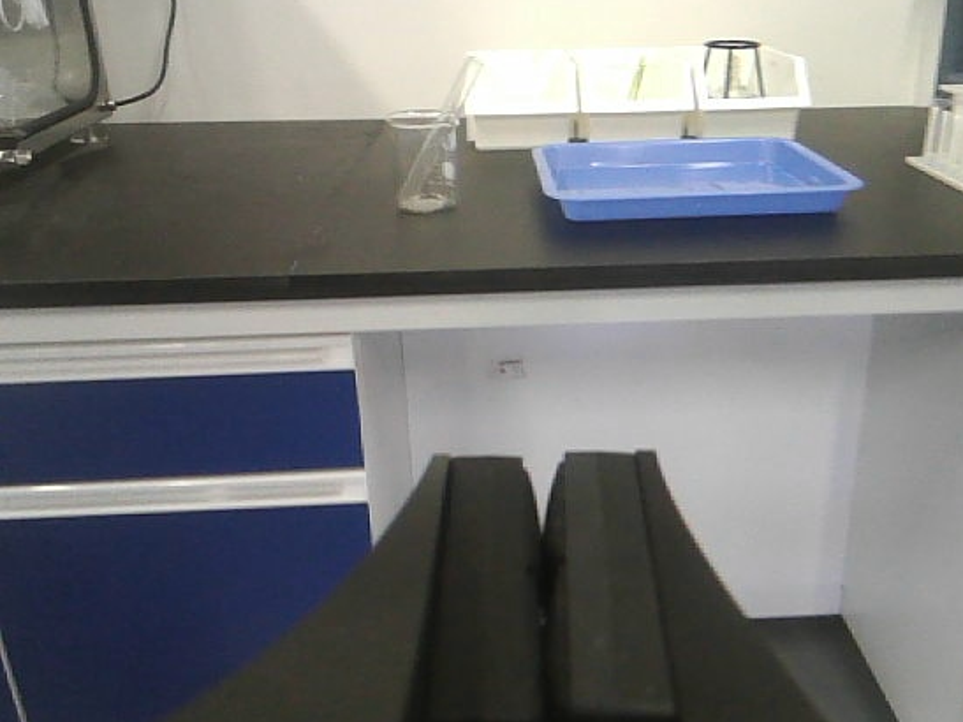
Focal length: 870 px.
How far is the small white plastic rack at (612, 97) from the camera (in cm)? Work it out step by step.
Real size ~ 46.1 cm
Edge pixels: (468, 100), (808, 93)
Apparent size = sqrt((808 - 468)**2 + (100 - 93)**2) = 340 px
Distance from the camera = focal length * real size / apparent size = 870 * 46.1 / 340 = 118.0 cm
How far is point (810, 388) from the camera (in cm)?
124.6
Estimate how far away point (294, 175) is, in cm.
108.2
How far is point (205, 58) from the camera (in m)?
1.40
